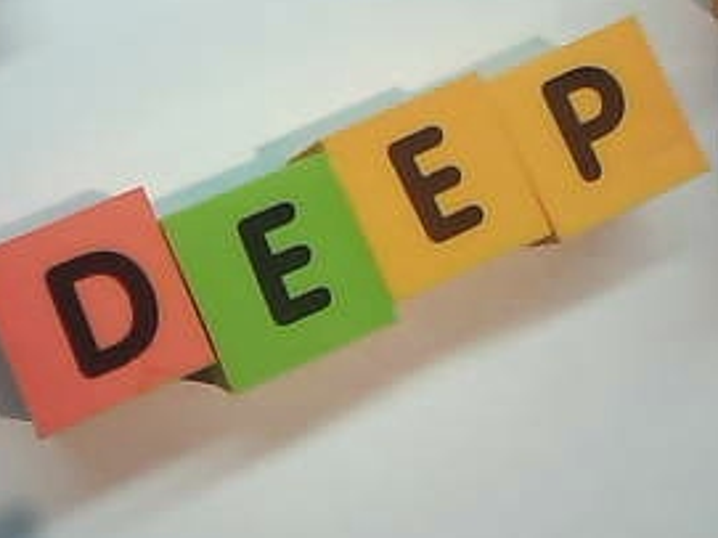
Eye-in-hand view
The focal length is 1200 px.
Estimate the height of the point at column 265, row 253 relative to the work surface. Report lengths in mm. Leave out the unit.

50

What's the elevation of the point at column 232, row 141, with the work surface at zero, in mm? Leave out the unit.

0

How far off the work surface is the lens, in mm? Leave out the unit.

367

